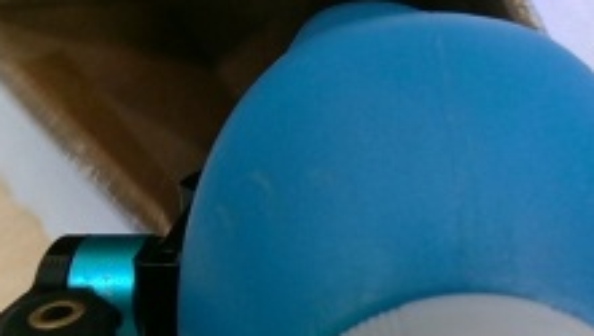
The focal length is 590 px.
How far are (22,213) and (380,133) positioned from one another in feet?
0.941

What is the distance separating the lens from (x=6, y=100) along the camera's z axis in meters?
0.297

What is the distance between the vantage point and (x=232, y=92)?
0.286 meters

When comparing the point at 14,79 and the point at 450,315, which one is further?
the point at 14,79

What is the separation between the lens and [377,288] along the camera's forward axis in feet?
0.214

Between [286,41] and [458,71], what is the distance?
214mm

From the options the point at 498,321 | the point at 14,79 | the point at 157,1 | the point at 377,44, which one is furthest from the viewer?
the point at 157,1

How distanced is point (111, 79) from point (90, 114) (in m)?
0.029

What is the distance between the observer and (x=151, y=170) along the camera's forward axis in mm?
144

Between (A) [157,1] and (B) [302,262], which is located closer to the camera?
(B) [302,262]

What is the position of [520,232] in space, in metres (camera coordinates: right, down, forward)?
(0.026, 0.008, 0.066)

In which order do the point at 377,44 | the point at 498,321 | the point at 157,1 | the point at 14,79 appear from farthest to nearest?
the point at 157,1 > the point at 14,79 > the point at 377,44 > the point at 498,321

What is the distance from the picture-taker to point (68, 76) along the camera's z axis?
0.141 m

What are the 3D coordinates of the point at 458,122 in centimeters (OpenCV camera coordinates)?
(2.0, -0.6, 7.1)

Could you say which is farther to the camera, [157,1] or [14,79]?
[157,1]

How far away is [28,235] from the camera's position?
31.7 cm

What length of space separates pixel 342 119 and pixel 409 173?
0.011 meters

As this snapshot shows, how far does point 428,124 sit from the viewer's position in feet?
0.233

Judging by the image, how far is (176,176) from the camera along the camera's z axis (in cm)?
15.9

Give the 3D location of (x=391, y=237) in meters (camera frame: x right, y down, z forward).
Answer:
(0.011, 0.008, 0.067)

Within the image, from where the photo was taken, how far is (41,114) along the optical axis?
12.3 centimetres
